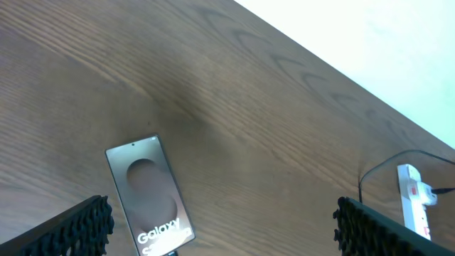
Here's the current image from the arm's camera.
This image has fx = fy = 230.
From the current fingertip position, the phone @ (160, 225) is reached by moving 0.093 metres to the left, 0.182 metres down and 0.151 metres forward.
